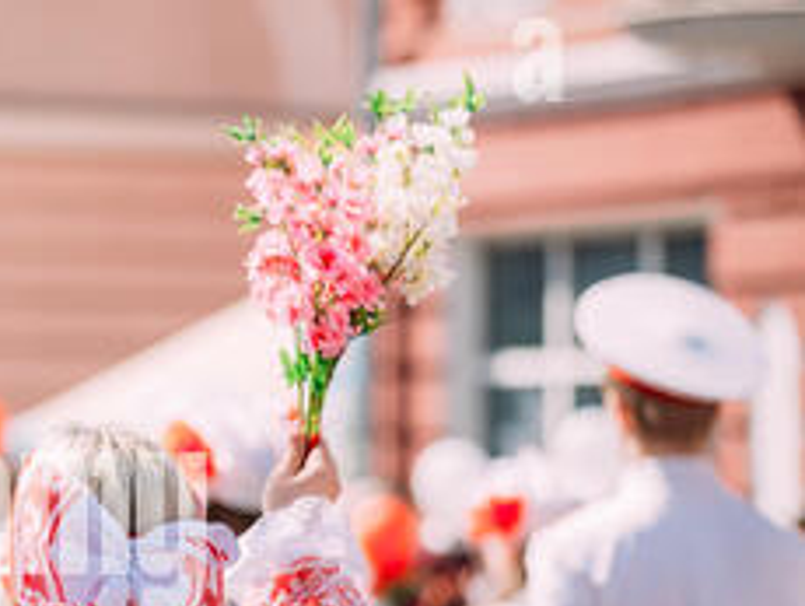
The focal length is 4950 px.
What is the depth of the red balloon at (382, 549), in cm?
1559.9
